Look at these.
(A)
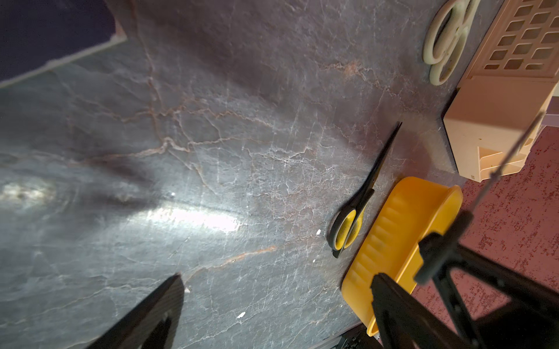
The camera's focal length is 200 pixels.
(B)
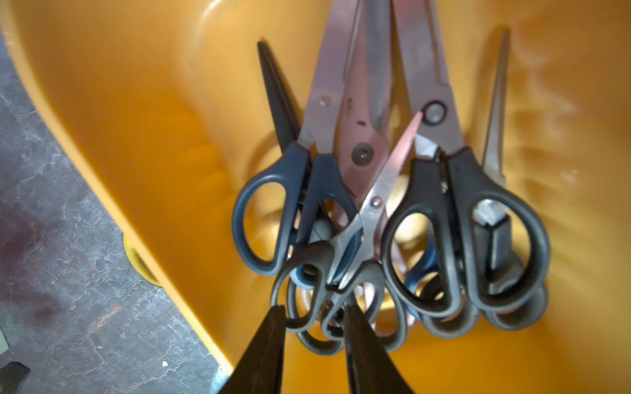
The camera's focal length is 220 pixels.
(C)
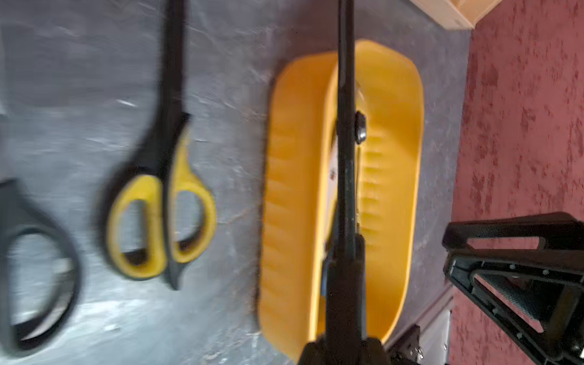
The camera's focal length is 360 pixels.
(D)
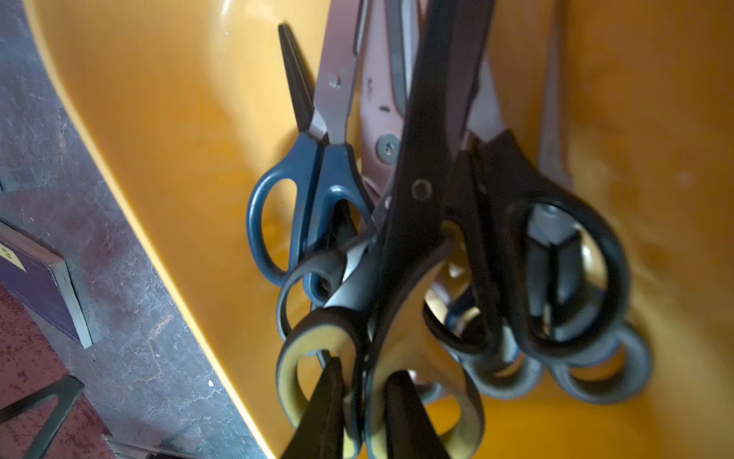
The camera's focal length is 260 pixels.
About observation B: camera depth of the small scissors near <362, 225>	11 cm.
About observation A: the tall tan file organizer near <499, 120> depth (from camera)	27 cm.
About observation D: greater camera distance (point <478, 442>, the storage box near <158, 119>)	The storage box near <158, 119>.
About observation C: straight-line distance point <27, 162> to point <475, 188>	73 cm.
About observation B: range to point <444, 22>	10 cm.
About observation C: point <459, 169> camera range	73 cm.
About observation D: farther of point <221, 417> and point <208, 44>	Point <221, 417>.
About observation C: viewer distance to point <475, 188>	71 cm.
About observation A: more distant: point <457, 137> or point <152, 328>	Point <457, 137>.
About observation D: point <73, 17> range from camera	9 cm.
